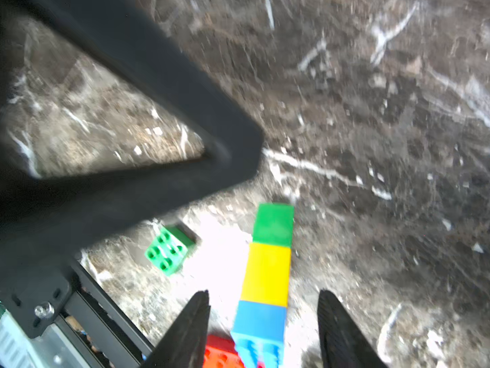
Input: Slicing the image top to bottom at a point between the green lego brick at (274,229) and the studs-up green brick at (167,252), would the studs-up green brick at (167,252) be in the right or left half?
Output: left
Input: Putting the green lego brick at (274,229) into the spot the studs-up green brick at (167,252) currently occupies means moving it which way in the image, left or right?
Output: left
